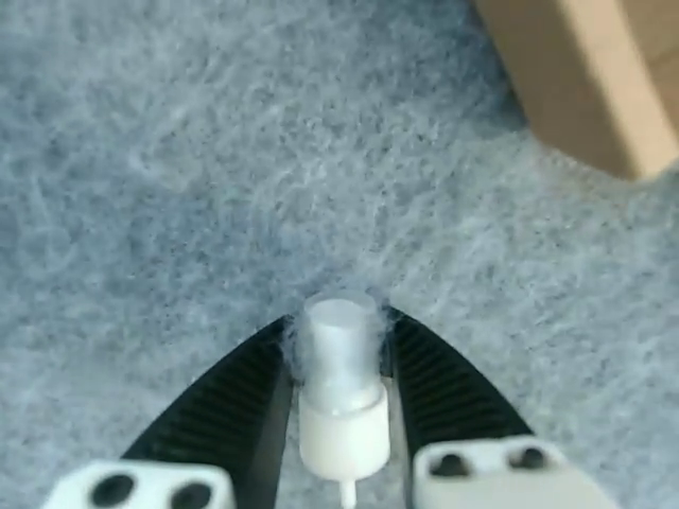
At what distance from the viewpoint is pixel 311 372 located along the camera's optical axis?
0.11 meters

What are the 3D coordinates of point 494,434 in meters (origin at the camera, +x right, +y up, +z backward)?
(0.027, -0.031, -0.083)

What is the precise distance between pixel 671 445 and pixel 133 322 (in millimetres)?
149

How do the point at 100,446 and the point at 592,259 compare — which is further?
the point at 100,446

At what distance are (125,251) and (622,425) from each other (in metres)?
0.14

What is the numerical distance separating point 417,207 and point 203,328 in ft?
0.20

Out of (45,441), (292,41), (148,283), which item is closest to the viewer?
(292,41)

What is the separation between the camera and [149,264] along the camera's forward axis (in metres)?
0.12

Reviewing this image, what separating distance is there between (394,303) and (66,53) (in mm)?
89

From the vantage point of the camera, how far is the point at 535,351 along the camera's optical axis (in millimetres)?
122

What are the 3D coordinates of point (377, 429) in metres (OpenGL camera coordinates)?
(0.009, -0.042, -0.114)

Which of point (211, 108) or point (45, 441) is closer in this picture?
point (211, 108)

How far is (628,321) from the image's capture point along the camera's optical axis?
118 millimetres

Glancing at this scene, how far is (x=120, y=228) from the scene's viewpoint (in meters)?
0.11

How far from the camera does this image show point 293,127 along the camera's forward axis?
102 mm

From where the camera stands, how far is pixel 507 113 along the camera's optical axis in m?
0.10

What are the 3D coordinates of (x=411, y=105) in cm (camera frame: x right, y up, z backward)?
(1.5, 3.1, -9.9)

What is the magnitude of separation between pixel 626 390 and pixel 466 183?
0.238ft

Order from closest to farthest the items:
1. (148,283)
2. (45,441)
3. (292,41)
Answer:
(292,41) → (148,283) → (45,441)

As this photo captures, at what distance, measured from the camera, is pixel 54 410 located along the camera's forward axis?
134 millimetres

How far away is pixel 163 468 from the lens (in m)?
0.08

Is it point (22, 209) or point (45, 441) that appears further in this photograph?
point (45, 441)
